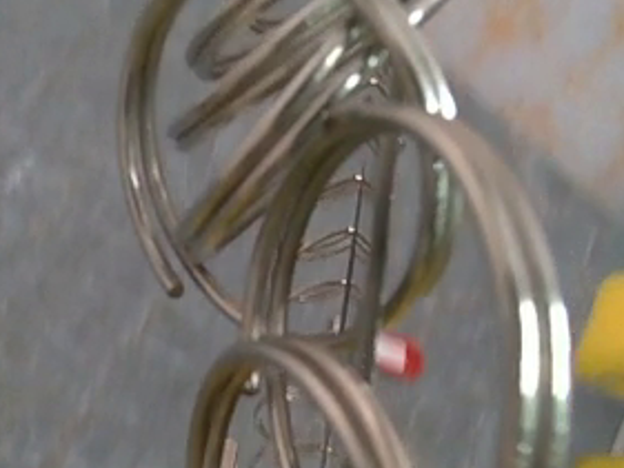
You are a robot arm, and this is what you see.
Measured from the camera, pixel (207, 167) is 19.2 inches away.
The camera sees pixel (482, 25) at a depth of 28.5 inches.
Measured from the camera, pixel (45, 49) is 19.1 inches away.
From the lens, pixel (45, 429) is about 13.7 inches away.
